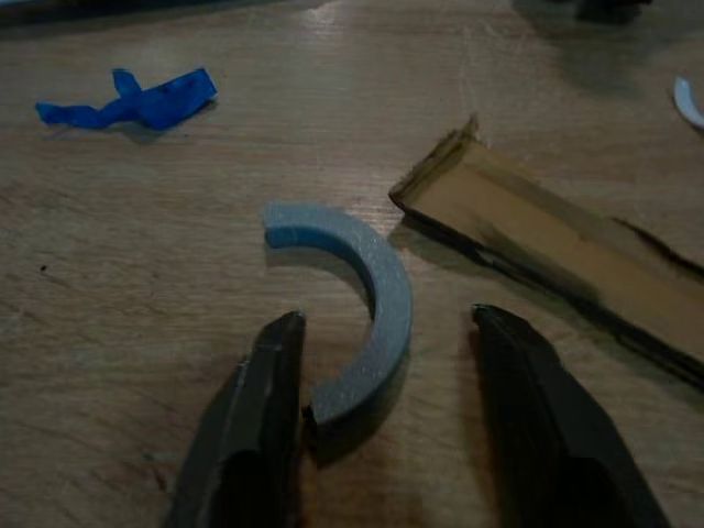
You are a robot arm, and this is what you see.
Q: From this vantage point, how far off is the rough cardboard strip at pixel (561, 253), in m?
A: The rough cardboard strip at pixel (561, 253) sits about 0.124 m away.
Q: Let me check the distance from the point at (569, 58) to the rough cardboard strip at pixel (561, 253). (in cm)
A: Just about 11.8 cm.
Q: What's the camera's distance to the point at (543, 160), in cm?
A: 15.5 cm or so.
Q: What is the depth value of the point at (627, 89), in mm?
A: 180 mm or so.
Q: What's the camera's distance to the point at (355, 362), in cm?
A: Somewhere near 9.9 cm.
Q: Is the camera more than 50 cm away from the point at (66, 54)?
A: No.
